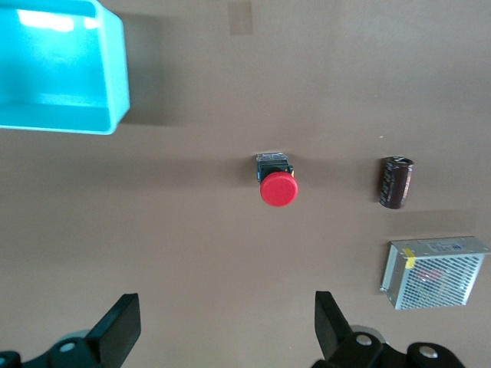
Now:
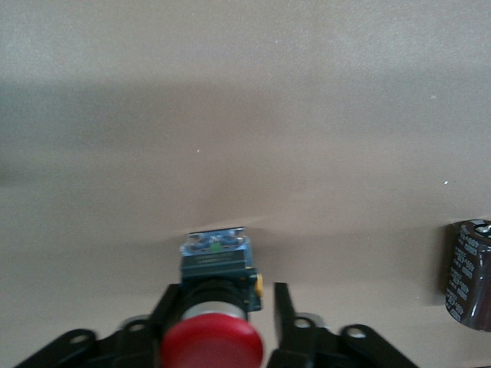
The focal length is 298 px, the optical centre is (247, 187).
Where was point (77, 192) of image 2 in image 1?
[210, 131]
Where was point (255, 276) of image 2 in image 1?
[292, 169]
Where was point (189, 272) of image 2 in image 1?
[263, 166]
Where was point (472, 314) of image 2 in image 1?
[389, 200]
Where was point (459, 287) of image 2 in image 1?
[384, 188]
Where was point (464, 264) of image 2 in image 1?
[387, 177]
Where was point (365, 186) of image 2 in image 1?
[343, 136]
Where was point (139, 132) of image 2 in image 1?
[243, 104]
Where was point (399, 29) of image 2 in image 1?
[361, 65]
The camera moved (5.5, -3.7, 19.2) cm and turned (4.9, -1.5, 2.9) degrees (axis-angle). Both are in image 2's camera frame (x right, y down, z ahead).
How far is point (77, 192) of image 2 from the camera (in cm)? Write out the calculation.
Match in image 1: (210, 131)
Lens distortion: small
Corrected for the turn = (210, 131) rotated by (-4.9, 1.5, -2.9) degrees = (216, 159)
Shift in x = 216 - 77 = 139 px
Pixels from centre = 216 - 247 = -31 px
Depth = (focal length * move right - pixels from centre * move ahead) / shift = (298 * 5.5 - (-31) * 19.2) / 139 = (1639 - (-595.2)) / 139 = 2234.2 / 139 = 16.1 cm
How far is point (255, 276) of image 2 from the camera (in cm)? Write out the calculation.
Match in image 1: (292, 169)
Lens distortion: small
Corrected for the turn = (292, 169) rotated by (-4.9, 1.5, -2.9) degrees = (300, 192)
Shift in y = 192 - 276 = -84 px
Pixels from centre = 192 - 187 = 5 px
Depth = (focal length * move down - pixels from centre * move ahead) / shift = (298 * (-3.7) - 5 * 19.2) / (-84) = (-1102.6 - 96) / (-84) = -1198.6 / (-84) = 14.3 cm
